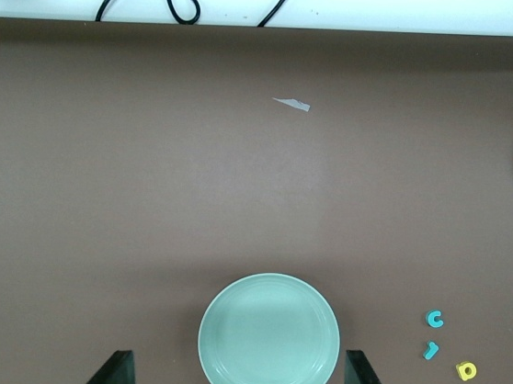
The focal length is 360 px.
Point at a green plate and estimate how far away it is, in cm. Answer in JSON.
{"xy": [269, 334], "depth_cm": 51.7}
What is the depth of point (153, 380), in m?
0.52
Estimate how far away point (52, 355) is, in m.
0.51
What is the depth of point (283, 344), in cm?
51.8
